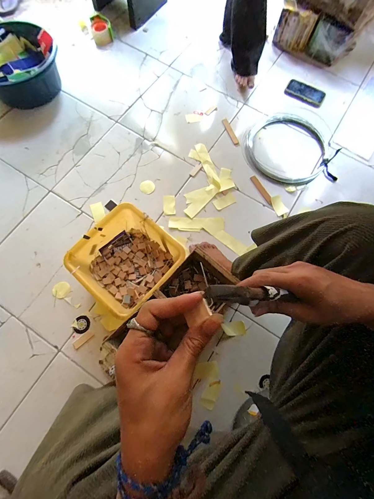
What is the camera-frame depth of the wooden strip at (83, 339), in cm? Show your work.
Edges: (73, 347), (93, 331)
Actual span across the line of sight ~ 7.9 cm
Apparent span = sqrt((93 - 73)**2 + (347 - 331)**2) = 26 px
Focal length ~ 230 px
Depth = focal length * actual span / apparent span = 230 * 7.9 / 26 = 69.9 cm
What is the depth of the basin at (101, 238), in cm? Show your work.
Edges: (159, 225), (90, 295)
Actual span across the line of sight ~ 31.1 cm
Apparent span = sqrt((159 - 90)**2 + (295 - 225)**2) = 98 px
Depth = focal length * actual span / apparent span = 230 * 31.1 / 98 = 73.0 cm
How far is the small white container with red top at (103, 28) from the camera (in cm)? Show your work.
Edges: (97, 13), (105, 46)
Actual span across the line of sight ~ 16.1 cm
Apparent span = sqrt((105 - 97)**2 + (46 - 13)**2) = 34 px
Depth = focal length * actual span / apparent span = 230 * 16.1 / 34 = 108.9 cm
